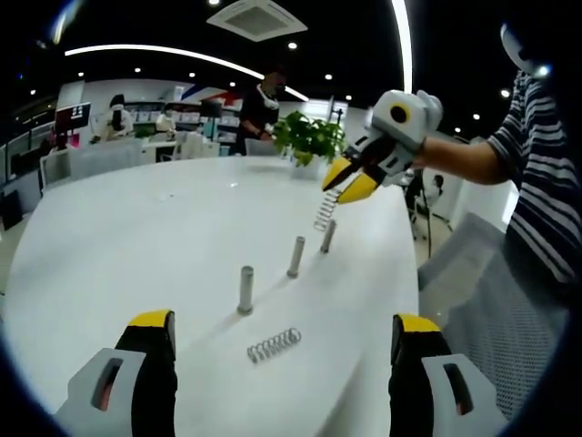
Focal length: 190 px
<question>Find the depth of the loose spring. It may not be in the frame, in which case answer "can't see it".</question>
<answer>About 156 millimetres.</answer>
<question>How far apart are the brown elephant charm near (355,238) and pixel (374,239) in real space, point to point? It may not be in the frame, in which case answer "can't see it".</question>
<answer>can't see it</answer>
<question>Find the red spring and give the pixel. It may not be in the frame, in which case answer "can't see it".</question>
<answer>can't see it</answer>
